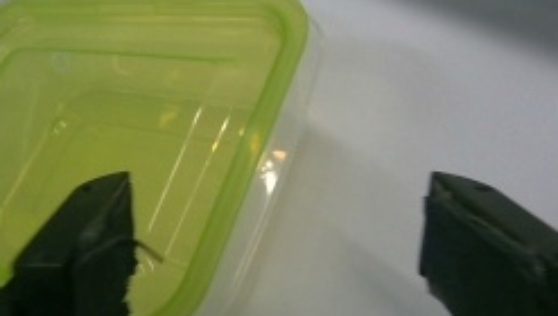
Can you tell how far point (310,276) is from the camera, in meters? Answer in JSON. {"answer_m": 0.153}
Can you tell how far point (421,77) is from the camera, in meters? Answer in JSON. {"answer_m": 0.176}
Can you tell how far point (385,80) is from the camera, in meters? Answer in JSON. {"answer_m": 0.180}
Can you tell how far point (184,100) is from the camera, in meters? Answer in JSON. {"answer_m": 0.199}
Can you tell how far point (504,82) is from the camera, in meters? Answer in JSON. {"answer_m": 0.165}
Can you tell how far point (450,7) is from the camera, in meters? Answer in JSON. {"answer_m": 0.187}
